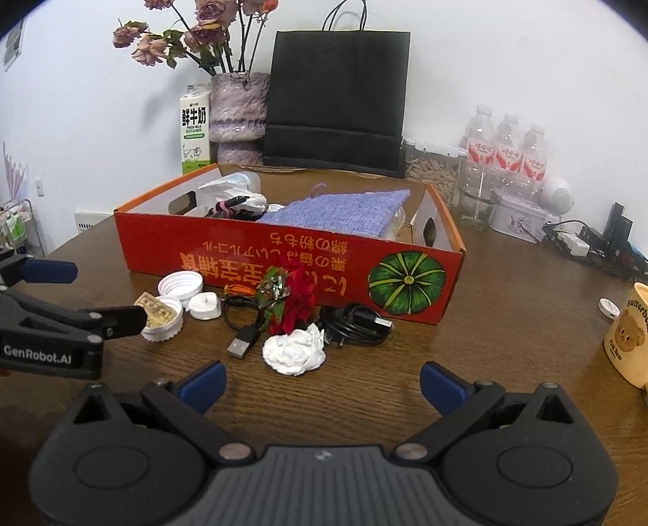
[request] Which of these two is further from the camera: the crumpled tissue at (294, 352), the red cardboard box at (243, 251)?
[reply] the red cardboard box
[request] Which of these two is further from the camera: the tan block at (162, 318), point (220, 269)?
[reply] point (220, 269)
[request] Which of these two is further from the camera: point (159, 312), point (282, 43)?
[reply] point (282, 43)
[request] Which of these two is further from the camera: point (577, 274), point (276, 58)?
[reply] point (276, 58)
[request] Which of these two is further from the camera: point (229, 355), point (250, 319)?
[reply] point (250, 319)
[request] How far does the tan block at (162, 318) sit from the red cardboard box at (243, 251), in cm?
[reply] around 8.4 cm
